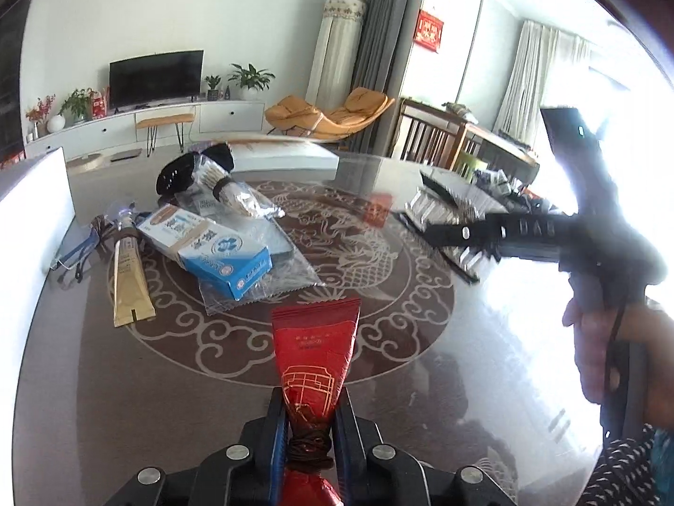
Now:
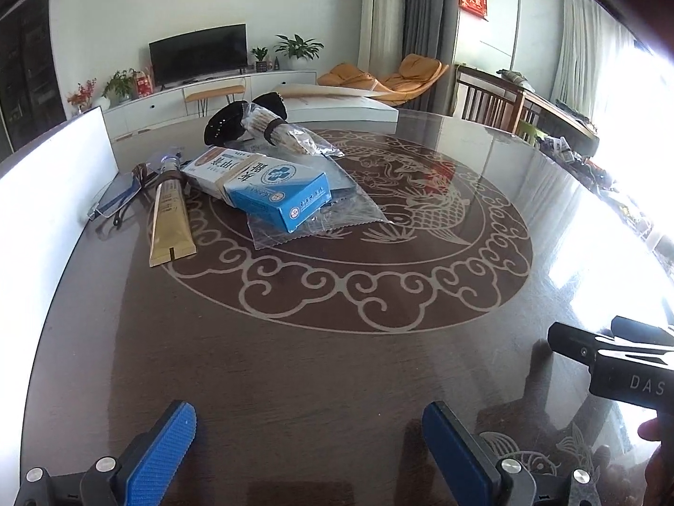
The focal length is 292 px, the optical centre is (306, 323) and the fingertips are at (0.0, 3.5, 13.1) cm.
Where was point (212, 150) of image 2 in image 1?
[166, 209]
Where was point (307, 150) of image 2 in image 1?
[252, 213]
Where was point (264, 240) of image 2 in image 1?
[214, 306]
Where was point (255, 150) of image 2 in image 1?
[204, 208]
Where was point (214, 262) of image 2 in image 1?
[171, 325]
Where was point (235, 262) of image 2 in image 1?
[190, 326]
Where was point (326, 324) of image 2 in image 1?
[269, 381]
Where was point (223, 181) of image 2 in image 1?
[178, 248]
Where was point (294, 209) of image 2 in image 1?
[240, 280]
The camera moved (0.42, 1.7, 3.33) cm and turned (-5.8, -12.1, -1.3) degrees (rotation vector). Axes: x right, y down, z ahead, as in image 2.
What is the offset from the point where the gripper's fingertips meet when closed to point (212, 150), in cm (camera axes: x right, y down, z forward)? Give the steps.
Match in image 1: (166, 209)
Lens distortion: too large to triangulate
Depth ~ 21.5 cm
Right of the camera ~ -8.3 cm
Down from the camera ~ -15.2 cm
Offset = (right, down, depth) - fingertips = (-8.3, -15.2, 21.5) - (0.0, 3.5, 13.1) = (-8.3, -18.7, 8.4) cm
Would closing now pinch that exact spot? no
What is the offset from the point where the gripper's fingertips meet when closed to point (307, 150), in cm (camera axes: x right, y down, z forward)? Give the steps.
Match in image 1: (252, 213)
Lens distortion: too large to triangulate
Depth ~ 21.6 cm
Right of the camera ~ 0.1 cm
Down from the camera ~ -14.6 cm
Offset = (right, down, depth) - fingertips = (0.1, -14.6, 21.6) - (0.0, 3.5, 13.1) = (0.1, -18.1, 8.5) cm
Would closing now pinch that exact spot? no
